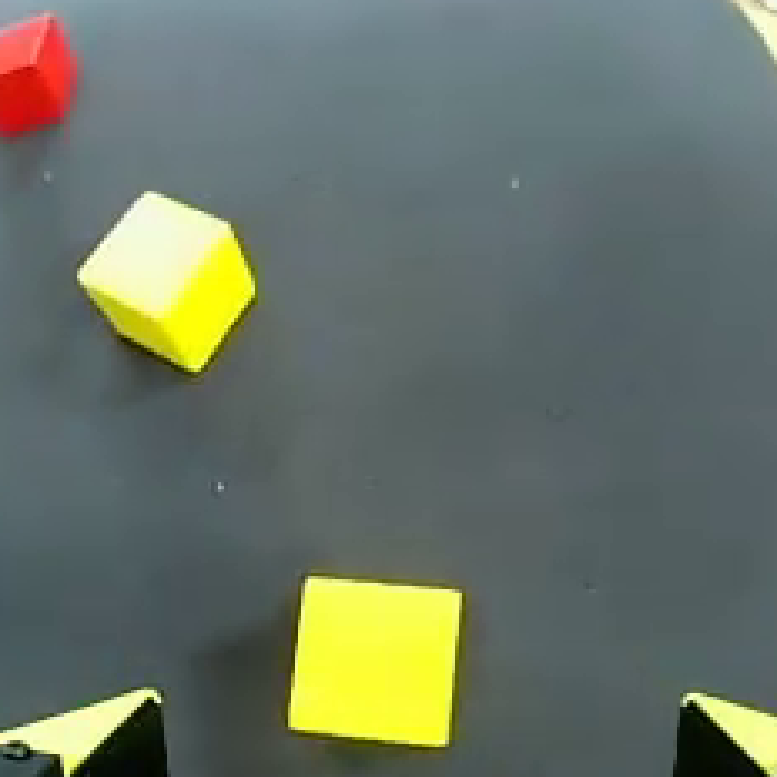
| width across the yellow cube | 3.0 centimetres |
